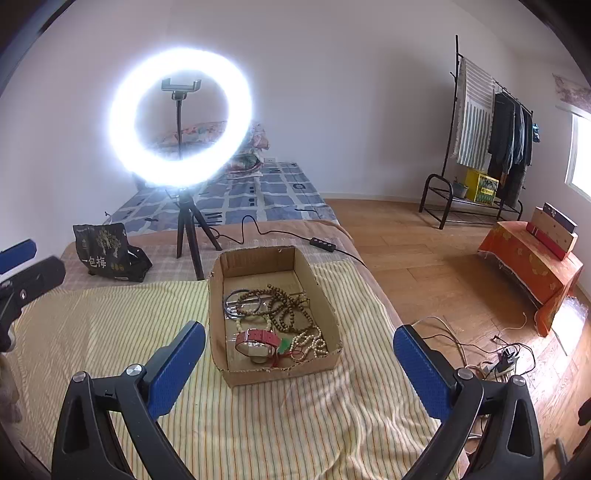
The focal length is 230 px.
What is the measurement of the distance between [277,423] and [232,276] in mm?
309

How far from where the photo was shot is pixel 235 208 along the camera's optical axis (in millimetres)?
835

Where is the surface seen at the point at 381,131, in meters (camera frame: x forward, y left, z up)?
(1.551, -0.686, 1.019)

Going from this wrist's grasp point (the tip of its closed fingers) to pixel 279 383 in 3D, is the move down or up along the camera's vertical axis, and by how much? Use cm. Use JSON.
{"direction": "down", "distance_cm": 14.2}

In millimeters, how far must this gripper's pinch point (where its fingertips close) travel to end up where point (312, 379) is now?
217

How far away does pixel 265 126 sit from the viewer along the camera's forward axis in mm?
1450

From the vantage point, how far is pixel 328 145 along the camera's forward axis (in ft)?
5.236

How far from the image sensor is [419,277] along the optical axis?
3.400ft

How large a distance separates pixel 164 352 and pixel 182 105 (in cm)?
176.3

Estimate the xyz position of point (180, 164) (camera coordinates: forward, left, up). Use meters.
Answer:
(0.363, 0.220, 0.173)

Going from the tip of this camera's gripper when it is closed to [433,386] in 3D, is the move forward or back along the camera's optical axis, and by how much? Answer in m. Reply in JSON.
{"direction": "back", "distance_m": 0.067}

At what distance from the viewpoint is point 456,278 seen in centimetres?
103.0

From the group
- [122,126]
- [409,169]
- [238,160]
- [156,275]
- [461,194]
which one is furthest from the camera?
[409,169]

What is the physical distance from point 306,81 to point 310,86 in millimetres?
53

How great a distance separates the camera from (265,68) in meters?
1.181

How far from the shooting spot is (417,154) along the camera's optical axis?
1.681m

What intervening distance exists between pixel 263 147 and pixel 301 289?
0.947m

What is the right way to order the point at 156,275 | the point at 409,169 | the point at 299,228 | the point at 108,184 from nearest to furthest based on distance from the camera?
the point at 156,275 < the point at 299,228 < the point at 108,184 < the point at 409,169

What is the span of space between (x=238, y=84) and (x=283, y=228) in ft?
1.412

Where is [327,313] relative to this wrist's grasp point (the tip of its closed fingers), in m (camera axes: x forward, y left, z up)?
(0.209, -0.045, -0.050)

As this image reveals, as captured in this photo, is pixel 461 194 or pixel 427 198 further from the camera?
pixel 427 198

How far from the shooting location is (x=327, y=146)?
159.9 centimetres

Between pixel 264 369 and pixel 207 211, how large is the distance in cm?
71.1

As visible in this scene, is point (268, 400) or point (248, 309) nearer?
point (268, 400)

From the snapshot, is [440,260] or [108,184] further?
[440,260]

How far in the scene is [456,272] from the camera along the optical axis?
107.8cm

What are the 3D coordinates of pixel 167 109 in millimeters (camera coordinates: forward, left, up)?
(1192, 937, 1069)
